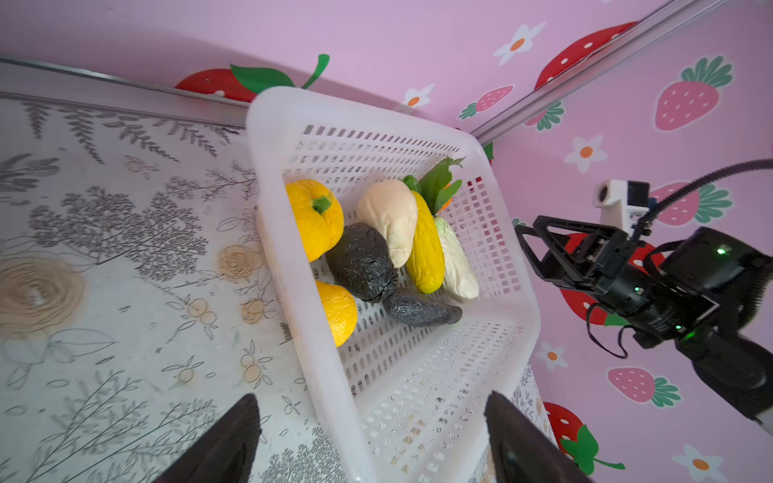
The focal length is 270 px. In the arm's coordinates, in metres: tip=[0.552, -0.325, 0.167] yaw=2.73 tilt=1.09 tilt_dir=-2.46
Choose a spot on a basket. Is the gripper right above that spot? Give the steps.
Basket: pixel (401, 388)
Spot straight below the gripper: (234, 402)
Gap right in the picture ≈ 0.153 m
Gap up in the picture ≈ 0.009 m
Picture right, in the arm's axes = (cos(yaw), sin(yaw)) = (cos(2.73), sin(2.73)) = (-0.916, 0.400)
Picture up, in the arm's axes = (-sin(yaw), cos(yaw)) = (-0.400, -0.916)
Move = gap right · picture right + gap up · picture up = 0.153 · (-0.916, 0.400) + 0.009 · (-0.400, -0.916) = (-0.144, 0.053) m
New position = tip + move = (0.552, -0.325) + (-0.144, 0.053) = (0.408, -0.272) m
Length of the move = √((-0.144)² + 0.053²) = 0.153 m
Lined up (within 0.02 m)? 0.153 ≥ 0.02, so no
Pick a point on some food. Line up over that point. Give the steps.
Food: pixel (318, 212)
Spot straight below the gripper: (234, 402)
Gap right in the picture ≈ 0.015 m
Gap up in the picture ≈ 0.125 m
Picture right, in the arm's axes = (cos(yaw), sin(yaw)) = (cos(2.73), sin(2.73)) = (-0.916, 0.400)
Picture up, in the arm's axes = (-sin(yaw), cos(yaw)) = (-0.400, -0.916)
Move = gap right · picture right + gap up · picture up = 0.015 · (-0.916, 0.400) + 0.125 · (-0.400, -0.916) = (-0.064, -0.108) m
New position = tip + move = (0.552, -0.325) + (-0.064, -0.108) = (0.488, -0.433) m
Length of the move = √((-0.064)² + (-0.108)²) = 0.126 m
Lined up to begin with (within 0.02 m)? 0.126 ≥ 0.02, so no
